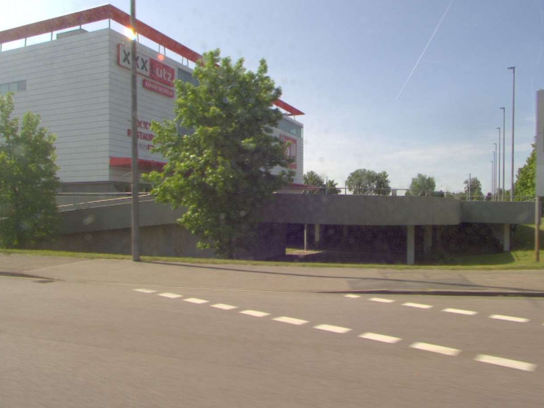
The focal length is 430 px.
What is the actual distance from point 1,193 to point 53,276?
14.6 metres

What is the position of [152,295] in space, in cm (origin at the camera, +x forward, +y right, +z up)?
(827, -227, -167)

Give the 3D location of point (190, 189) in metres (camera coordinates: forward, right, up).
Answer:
(16.77, -3.13, 0.51)

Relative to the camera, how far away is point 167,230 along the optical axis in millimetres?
23398

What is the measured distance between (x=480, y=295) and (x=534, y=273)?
290cm

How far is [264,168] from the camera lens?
56.2 ft

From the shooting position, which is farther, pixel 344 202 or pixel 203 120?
pixel 344 202

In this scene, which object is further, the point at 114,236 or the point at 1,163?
the point at 114,236

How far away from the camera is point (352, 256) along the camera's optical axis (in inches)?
1056

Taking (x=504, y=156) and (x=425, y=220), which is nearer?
(x=425, y=220)

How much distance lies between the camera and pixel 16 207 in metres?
22.9

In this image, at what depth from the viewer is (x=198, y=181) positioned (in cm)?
1606

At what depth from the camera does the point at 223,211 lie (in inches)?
655

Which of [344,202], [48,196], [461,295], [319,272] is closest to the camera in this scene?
[461,295]

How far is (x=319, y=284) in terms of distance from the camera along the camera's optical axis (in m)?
9.15

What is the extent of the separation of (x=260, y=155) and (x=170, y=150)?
157 inches

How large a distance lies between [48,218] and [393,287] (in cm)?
2164

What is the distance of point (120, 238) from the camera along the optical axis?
24829 mm

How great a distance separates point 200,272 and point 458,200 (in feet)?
58.8

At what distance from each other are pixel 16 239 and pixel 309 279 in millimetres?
19653

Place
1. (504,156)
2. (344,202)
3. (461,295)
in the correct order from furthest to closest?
(504,156)
(344,202)
(461,295)

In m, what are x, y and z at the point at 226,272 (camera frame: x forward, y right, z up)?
(10.84, -1.15, -1.65)

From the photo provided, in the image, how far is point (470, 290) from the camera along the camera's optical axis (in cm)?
815
